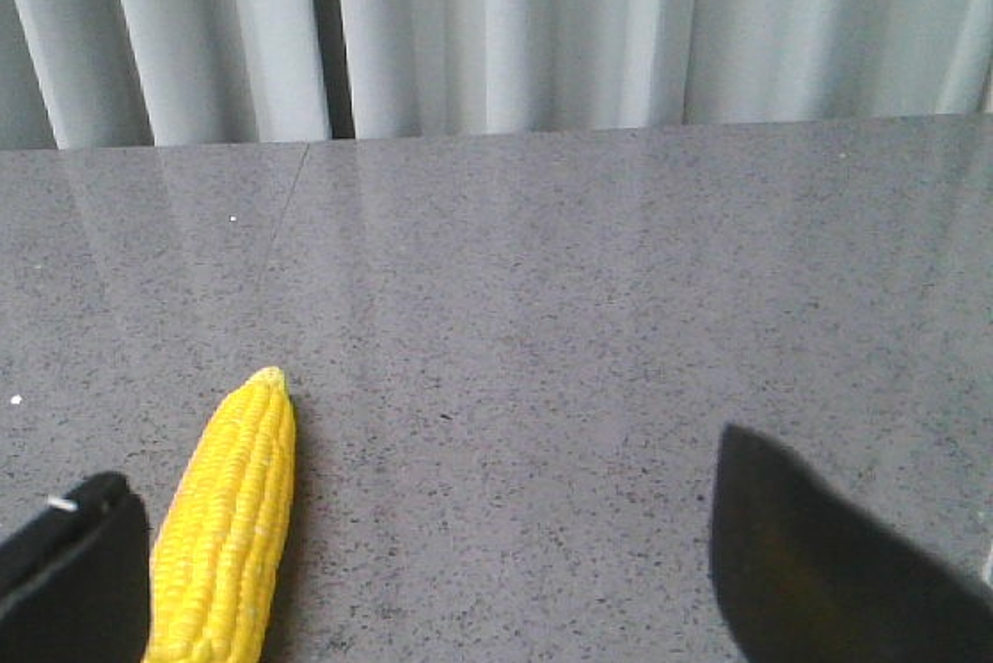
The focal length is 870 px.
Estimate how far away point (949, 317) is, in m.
0.49
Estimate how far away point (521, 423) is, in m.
0.43
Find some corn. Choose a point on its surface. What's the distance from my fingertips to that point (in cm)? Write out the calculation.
Where the fingertips would meet: at (441, 529), depth ≈ 11.7 cm
Corn: at (217, 550), depth ≈ 31.5 cm
Ahead = object depth - fingertip depth = 31.5 - 11.7 = 19.8 cm
Right of the fingertips ≈ -7.5 cm
Down from the fingertips ≈ 6.2 cm
Distance = sqrt(ahead^2 + right^2 + down^2) = sqrt(19.8^2 + (-7.5)^2 + 6.2^2) = 22.1 cm
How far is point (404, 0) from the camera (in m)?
0.71
